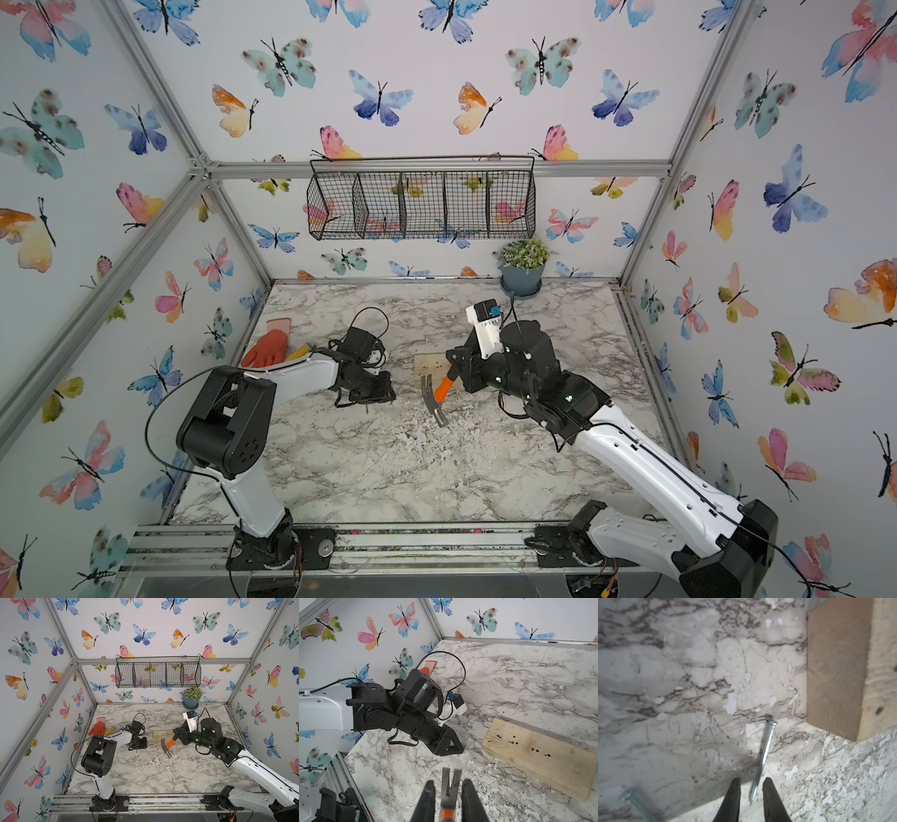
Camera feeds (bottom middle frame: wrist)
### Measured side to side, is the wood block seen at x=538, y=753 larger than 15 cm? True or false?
False

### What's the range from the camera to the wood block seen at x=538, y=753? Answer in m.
0.31 m from the camera.

